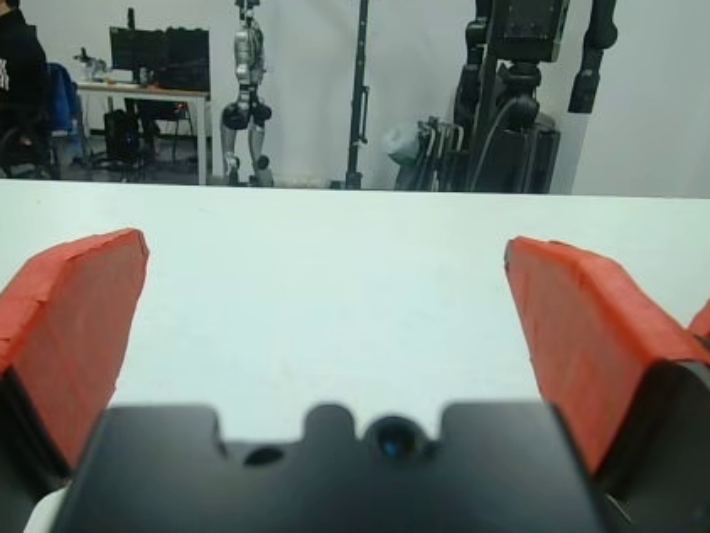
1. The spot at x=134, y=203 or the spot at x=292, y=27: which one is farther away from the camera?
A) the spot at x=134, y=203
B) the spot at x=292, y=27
B
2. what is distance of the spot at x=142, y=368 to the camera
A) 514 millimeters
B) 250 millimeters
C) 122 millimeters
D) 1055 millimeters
B
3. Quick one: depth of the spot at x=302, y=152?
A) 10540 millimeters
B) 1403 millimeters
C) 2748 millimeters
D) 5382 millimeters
C
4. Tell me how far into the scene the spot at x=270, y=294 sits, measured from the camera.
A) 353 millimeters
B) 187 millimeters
A
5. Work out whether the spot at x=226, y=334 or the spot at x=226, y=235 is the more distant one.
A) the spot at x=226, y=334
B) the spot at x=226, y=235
B
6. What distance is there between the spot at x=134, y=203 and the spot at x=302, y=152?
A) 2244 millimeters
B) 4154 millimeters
A
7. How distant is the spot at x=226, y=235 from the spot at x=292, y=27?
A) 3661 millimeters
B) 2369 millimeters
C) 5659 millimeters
B
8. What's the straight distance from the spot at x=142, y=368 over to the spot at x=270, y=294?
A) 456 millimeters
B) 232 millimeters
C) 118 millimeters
C
